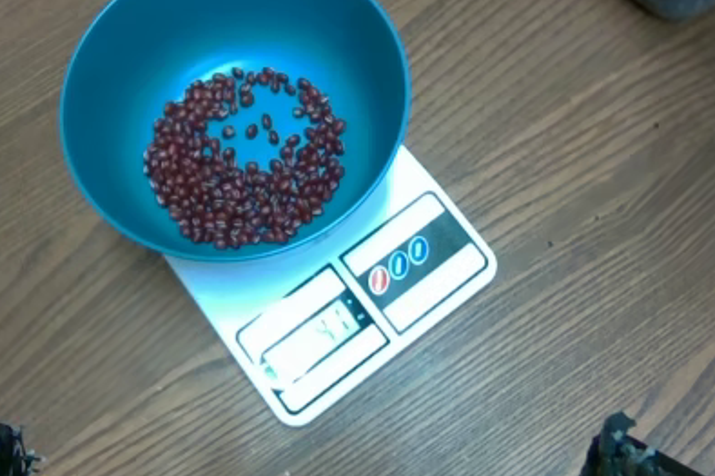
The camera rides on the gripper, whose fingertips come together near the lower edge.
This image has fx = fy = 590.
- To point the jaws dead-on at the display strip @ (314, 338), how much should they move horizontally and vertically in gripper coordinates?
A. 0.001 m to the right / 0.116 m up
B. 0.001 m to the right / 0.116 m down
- B
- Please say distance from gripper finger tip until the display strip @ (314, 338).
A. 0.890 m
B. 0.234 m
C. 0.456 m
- B
